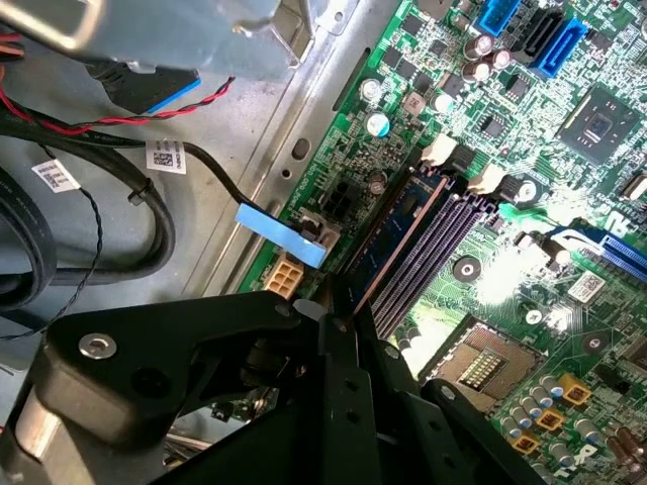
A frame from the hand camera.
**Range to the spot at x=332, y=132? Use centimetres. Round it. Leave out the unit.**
15

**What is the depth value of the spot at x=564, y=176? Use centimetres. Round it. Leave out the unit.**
16

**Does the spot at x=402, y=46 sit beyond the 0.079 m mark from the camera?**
Yes

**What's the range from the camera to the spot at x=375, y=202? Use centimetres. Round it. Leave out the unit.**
16

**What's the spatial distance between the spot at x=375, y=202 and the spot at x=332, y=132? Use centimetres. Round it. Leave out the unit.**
3

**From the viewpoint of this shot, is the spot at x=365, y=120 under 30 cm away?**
Yes

